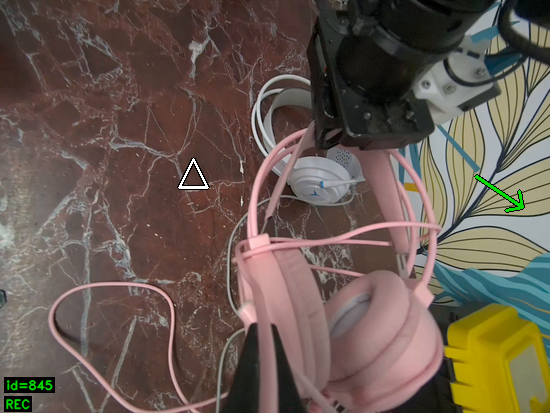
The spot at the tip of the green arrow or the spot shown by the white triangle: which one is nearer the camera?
the spot shown by the white triangle
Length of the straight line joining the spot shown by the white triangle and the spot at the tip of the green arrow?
about 0.561 m
